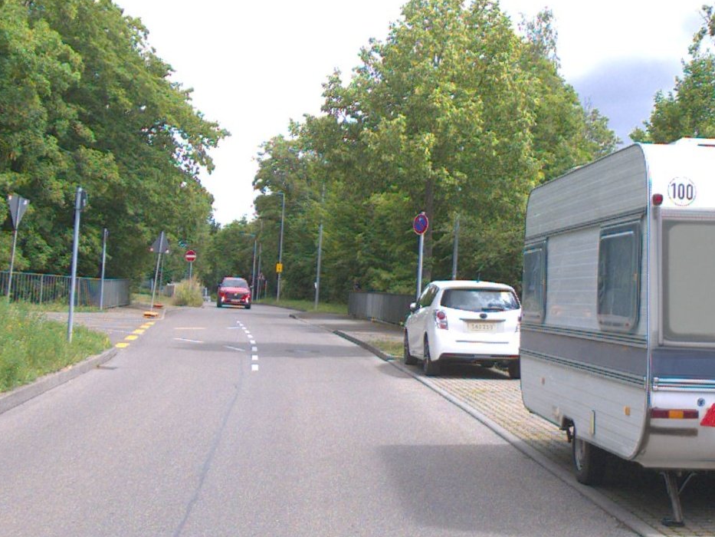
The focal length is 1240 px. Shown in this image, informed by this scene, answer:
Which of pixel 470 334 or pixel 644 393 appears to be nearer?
pixel 644 393

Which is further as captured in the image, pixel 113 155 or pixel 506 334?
pixel 113 155

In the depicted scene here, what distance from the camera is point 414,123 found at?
2780 cm

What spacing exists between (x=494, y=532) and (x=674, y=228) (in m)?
2.22

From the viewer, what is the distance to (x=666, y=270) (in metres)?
7.83

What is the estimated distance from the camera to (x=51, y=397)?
53.6ft

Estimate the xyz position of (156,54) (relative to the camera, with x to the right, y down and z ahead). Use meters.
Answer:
(-8.08, -8.23, 50.20)

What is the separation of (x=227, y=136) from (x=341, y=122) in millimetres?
28537

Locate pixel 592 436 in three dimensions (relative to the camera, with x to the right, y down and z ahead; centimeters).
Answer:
(179, 122, 937)

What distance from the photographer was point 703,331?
7774 millimetres

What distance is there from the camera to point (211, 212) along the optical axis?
2054 inches

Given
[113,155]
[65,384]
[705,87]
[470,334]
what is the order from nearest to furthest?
1. [65,384]
2. [470,334]
3. [705,87]
4. [113,155]

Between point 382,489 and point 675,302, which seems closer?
point 675,302

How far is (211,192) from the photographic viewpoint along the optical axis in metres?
56.3

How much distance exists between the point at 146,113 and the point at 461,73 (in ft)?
102

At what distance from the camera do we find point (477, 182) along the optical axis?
28906mm

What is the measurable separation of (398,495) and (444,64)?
18461 millimetres

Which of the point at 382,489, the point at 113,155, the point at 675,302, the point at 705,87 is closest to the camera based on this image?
the point at 675,302

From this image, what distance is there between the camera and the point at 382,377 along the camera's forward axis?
2146cm

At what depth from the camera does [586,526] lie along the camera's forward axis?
8241 mm

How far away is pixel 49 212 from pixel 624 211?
38.7m

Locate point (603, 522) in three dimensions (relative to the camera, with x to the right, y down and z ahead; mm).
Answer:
(1708, 1675, 8520)

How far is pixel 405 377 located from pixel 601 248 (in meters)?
12.4
